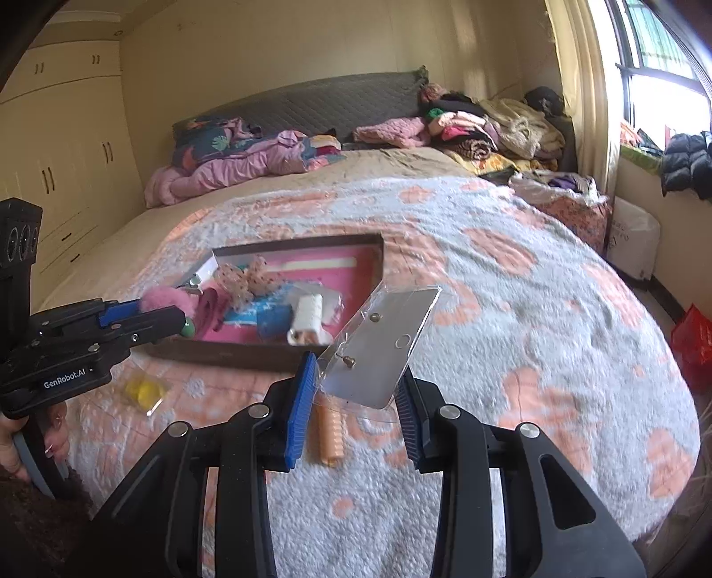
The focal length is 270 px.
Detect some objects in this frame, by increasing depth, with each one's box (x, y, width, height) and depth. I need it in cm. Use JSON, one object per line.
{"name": "yellow item in packet", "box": [124, 372, 44, 45], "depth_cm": 21.9}
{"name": "pink blanket", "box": [144, 130, 184, 79], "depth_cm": 117.7}
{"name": "pink blanket", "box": [353, 117, 77, 31], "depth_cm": 143.8}

